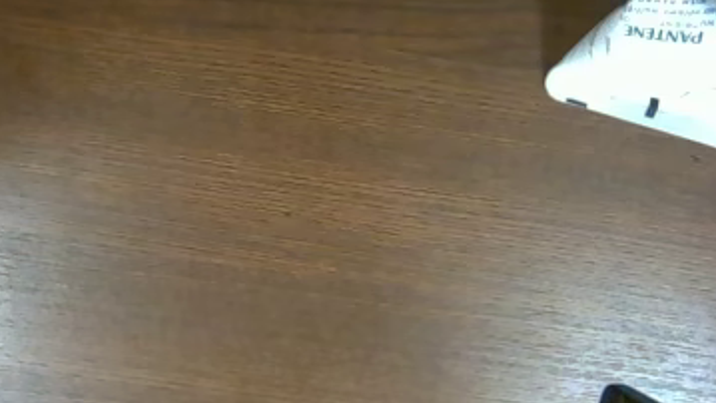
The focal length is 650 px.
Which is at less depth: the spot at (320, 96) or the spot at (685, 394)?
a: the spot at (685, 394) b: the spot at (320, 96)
b

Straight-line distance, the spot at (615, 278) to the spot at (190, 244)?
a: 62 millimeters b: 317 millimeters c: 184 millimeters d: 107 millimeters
c

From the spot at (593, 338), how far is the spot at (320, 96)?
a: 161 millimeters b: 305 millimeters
a

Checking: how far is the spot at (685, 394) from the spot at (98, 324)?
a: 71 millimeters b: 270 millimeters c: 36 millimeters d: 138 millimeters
b

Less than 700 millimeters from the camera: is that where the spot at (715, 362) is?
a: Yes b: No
a

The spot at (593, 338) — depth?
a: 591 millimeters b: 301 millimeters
b

